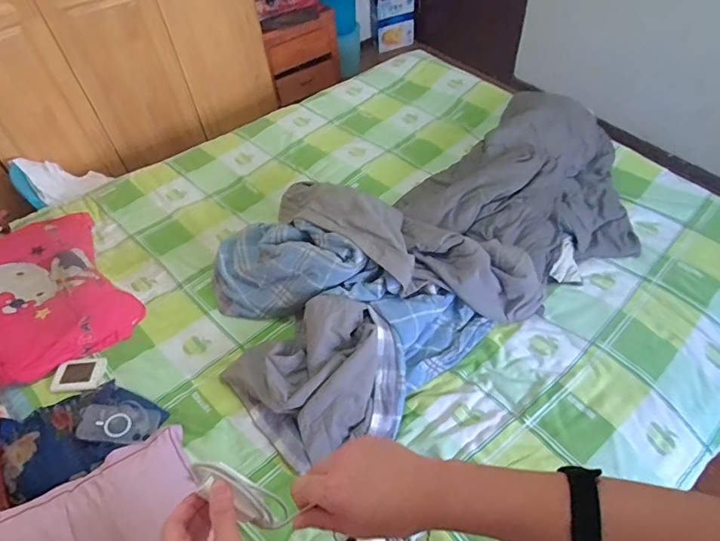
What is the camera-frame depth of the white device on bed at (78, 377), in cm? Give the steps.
Edges: (52, 378), (106, 371)
Real size across the line of sight ≈ 14.1 cm
Size in pixels = √((106 - 52)² + (378 - 371)²) = 54 px
Focal length ≈ 470 px
Distance from the camera = focal length × real size / size in pixels = 470 × 14.1 / 54 = 122.7 cm
